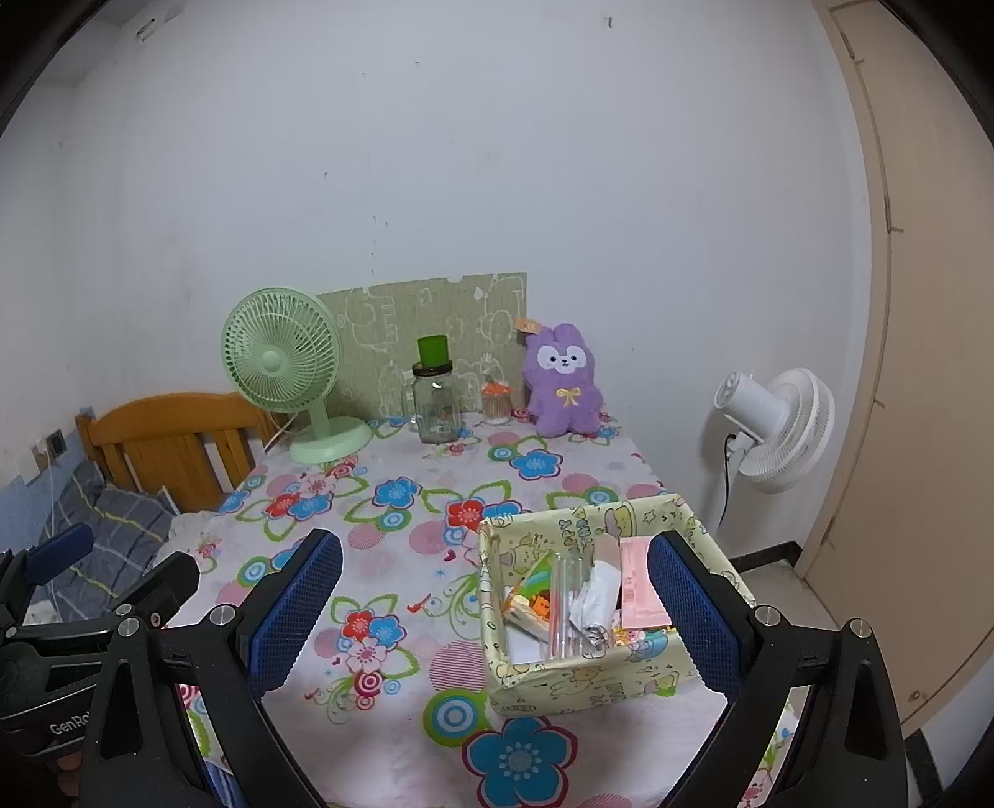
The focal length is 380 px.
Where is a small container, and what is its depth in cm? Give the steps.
Location: (429, 396)
Endpoints: (421, 338), (436, 443)
Span in the image = √((436 - 421)² + (443 - 338)²) = 106 px
Actual span ≈ 18.6 cm
Depth = focal length · actual span / span in the image = 380 · 18.6 / 106 = 66.7 cm
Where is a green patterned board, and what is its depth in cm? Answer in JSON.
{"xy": [381, 321], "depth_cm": 72.5}
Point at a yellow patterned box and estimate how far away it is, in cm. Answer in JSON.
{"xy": [653, 663], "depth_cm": 20.7}
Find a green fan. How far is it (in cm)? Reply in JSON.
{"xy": [281, 346], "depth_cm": 50.8}
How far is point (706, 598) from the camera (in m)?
0.075
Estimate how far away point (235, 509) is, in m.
0.509
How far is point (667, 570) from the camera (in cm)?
9.7
